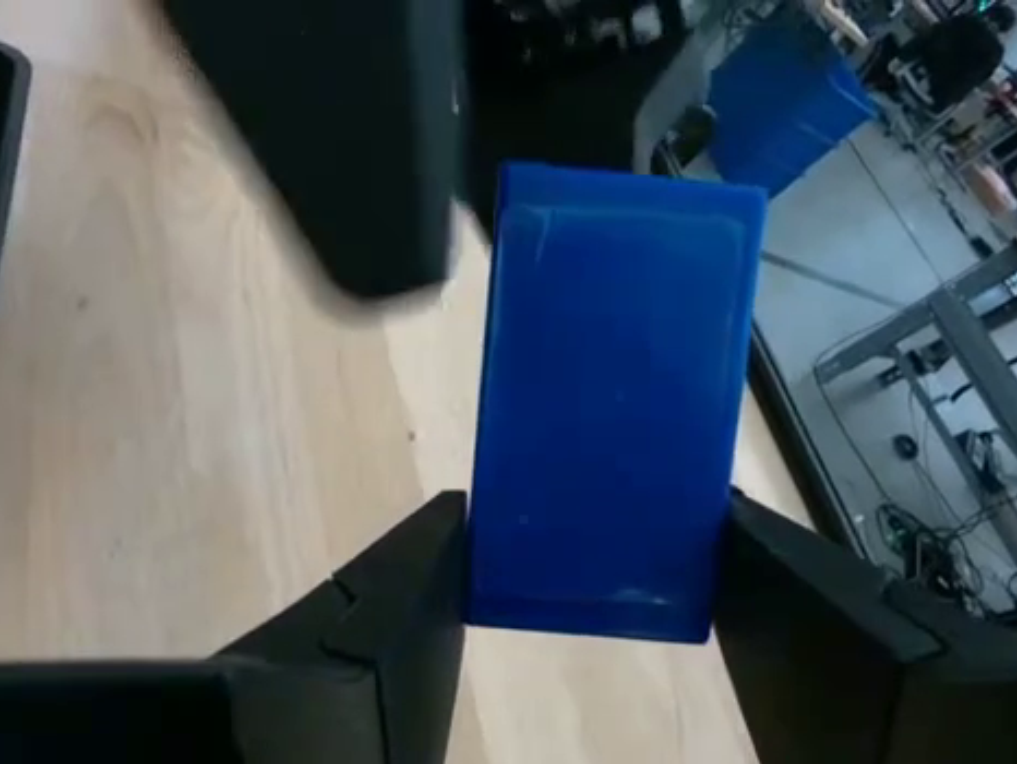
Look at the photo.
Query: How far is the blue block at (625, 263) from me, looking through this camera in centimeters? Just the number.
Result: 8.9
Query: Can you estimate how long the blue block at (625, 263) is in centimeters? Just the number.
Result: 6.1
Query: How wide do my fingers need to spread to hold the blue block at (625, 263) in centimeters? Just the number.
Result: 3.3
